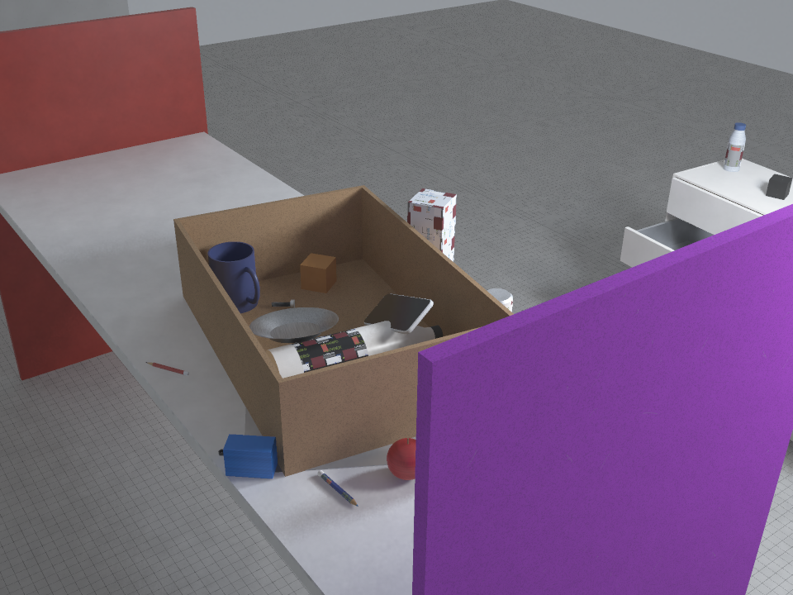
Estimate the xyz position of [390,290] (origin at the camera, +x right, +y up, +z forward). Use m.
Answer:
(-0.013, 0.014, 1.830)

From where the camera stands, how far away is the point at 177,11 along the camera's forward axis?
2.461 m

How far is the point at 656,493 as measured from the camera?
1100mm

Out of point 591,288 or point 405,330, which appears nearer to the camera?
point 591,288

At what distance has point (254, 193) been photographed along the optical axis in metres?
2.261

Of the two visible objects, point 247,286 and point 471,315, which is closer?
point 471,315

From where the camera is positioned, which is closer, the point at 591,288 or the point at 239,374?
the point at 591,288

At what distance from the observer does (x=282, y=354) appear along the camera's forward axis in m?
1.465

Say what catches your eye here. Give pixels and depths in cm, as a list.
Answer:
- block (250, 456): 131.6 cm
- pencil (168, 368): 157.5 cm

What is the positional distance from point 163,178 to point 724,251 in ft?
5.569

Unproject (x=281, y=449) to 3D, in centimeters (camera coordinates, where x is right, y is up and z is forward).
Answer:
(-17.0, -22.3, 132.6)

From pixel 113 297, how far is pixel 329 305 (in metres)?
0.434

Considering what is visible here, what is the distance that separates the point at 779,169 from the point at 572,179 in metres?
0.987

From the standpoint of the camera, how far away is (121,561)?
2031mm

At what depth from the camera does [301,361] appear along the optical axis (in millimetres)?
1463

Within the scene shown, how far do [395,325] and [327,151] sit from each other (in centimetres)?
288.0

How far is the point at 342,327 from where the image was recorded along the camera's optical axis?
5.589 feet

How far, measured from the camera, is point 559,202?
3804 millimetres
